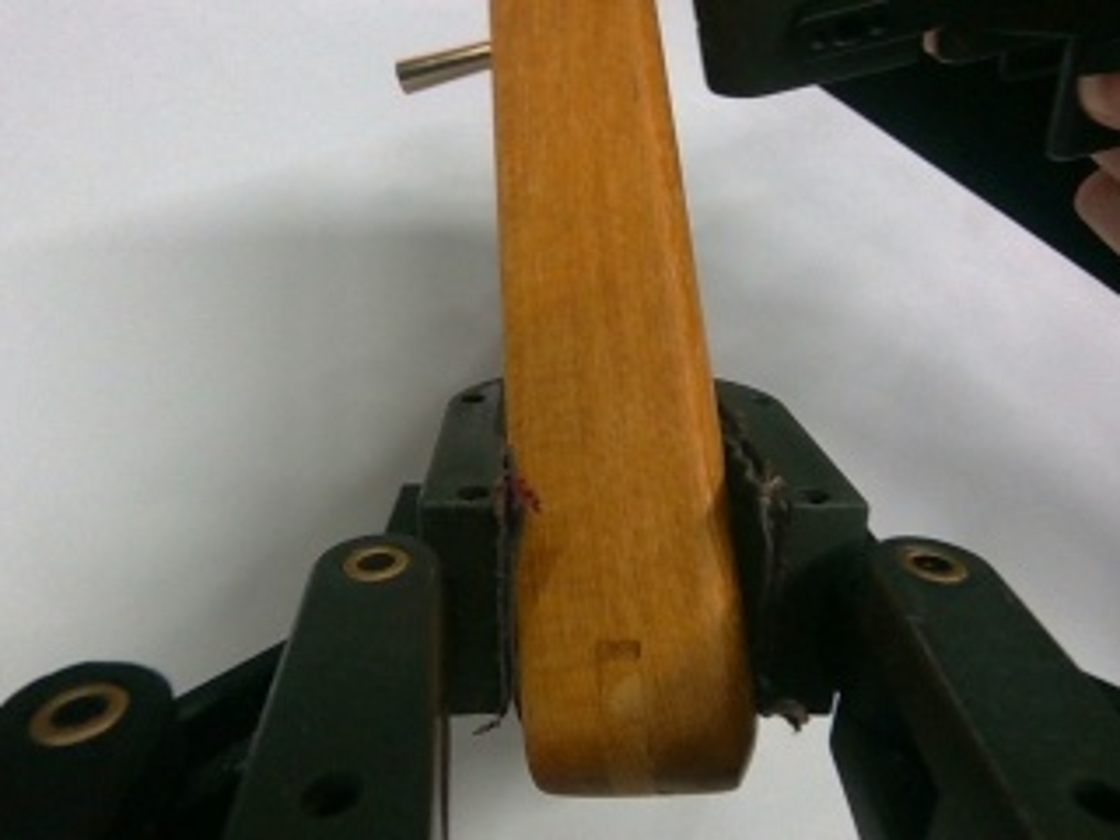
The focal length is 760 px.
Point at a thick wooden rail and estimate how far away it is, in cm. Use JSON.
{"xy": [635, 680], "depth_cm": 7.8}
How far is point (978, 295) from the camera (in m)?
0.326
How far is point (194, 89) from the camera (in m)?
0.260
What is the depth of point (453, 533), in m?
0.078
